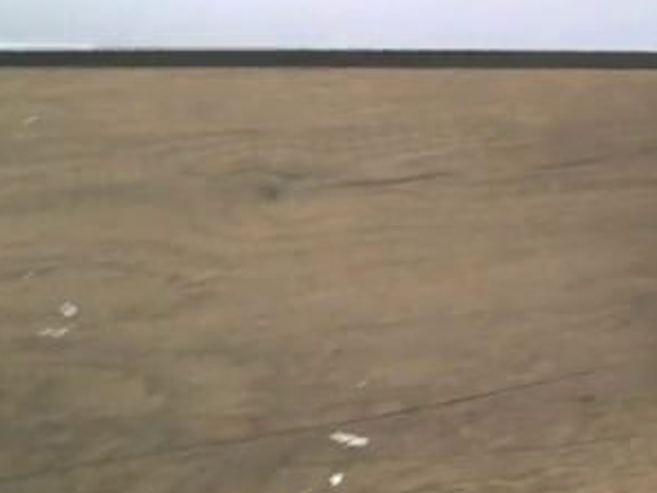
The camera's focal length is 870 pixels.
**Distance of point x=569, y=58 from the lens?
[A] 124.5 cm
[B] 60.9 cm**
B

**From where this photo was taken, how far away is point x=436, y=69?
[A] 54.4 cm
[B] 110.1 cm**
A

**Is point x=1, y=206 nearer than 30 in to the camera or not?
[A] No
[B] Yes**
B

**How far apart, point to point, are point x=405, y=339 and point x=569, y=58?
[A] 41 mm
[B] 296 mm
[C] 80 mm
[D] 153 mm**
B

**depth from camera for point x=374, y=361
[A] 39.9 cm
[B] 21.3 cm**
A

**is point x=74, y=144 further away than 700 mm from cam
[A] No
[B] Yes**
A

